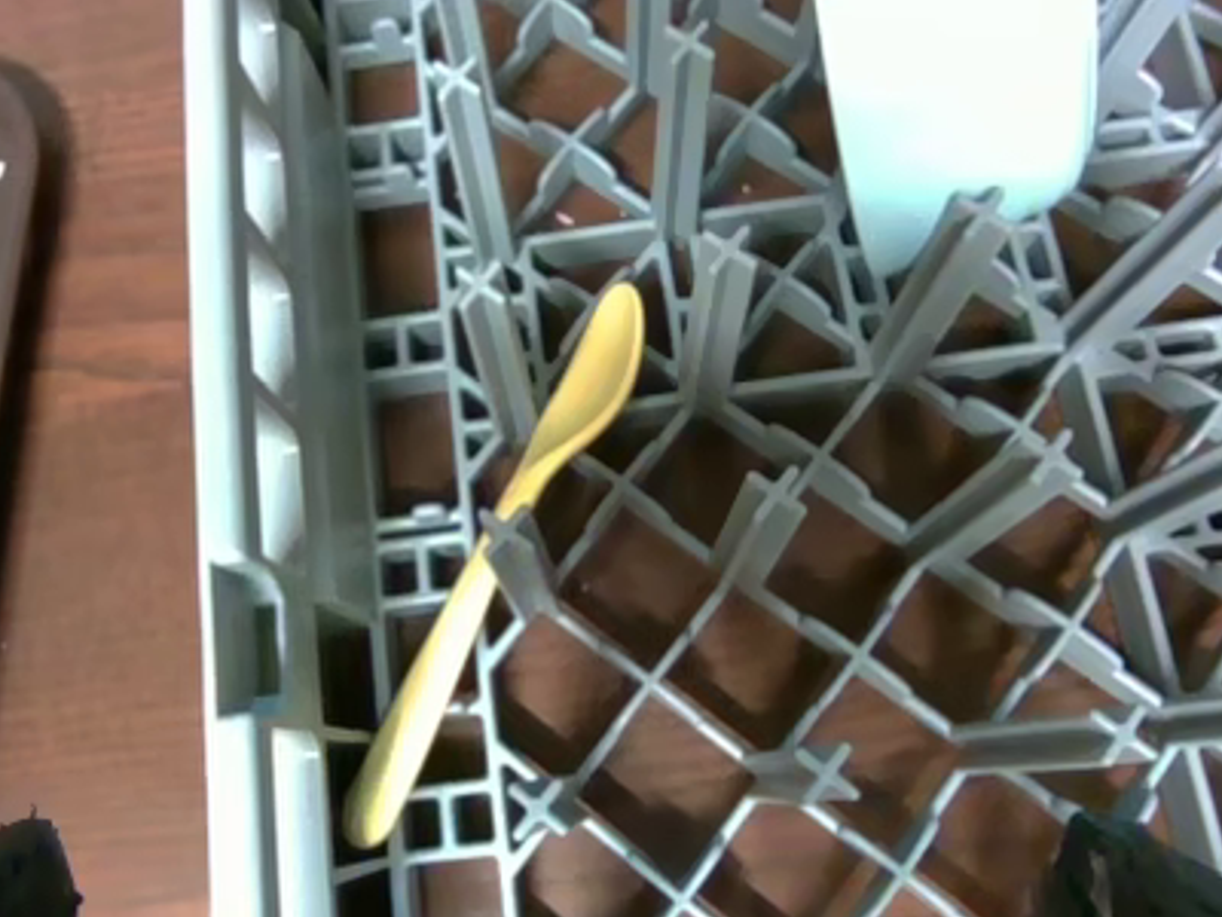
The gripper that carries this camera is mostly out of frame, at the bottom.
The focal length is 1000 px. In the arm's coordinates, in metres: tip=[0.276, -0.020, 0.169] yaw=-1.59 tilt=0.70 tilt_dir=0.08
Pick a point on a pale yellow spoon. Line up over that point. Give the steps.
Pale yellow spoon: at (600, 374)
Where the gripper would land: (599, 848)
Offset right in the image ≈ 0.003 m
Offset up in the image ≈ 0.118 m
Image right, in the arm's axes = (cos(yaw), sin(yaw)) = (cos(-1.59), sin(-1.59)) = (-0.019, -1.000)
Image up, in the arm's axes = (-sin(yaw), cos(yaw)) = (1.000, -0.019)
Move = offset right × image right + offset up × image up = 0.003 × (-0.019, -1.000) + 0.118 × (1.000, -0.019) = (0.118, -0.005) m
Target = tip + move = (0.276, -0.020) + (0.118, -0.005) = (0.394, -0.025) m
Length of the move = √(0.118² + (-0.005)²) = 0.118 m
Lined up before the move (within 0.02 m)? 0.118 ≥ 0.02, so no
